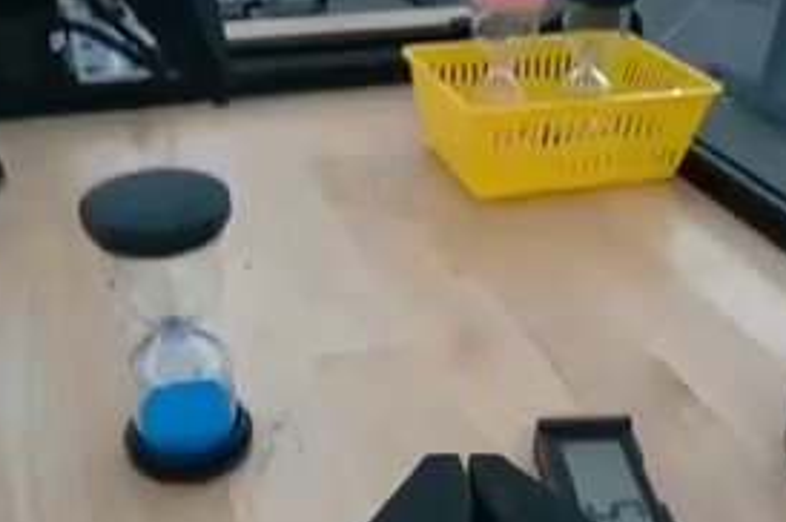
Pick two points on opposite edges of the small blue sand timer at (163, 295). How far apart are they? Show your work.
Physical span ≈ 10.7 cm
Opposite edges: (152, 170), (181, 481)
Span in pixels = sqrt((181 - 152)^2 + (481 - 170)^2) = 312 px
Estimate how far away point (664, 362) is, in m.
0.389
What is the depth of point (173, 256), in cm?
27.7
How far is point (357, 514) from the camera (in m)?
0.312
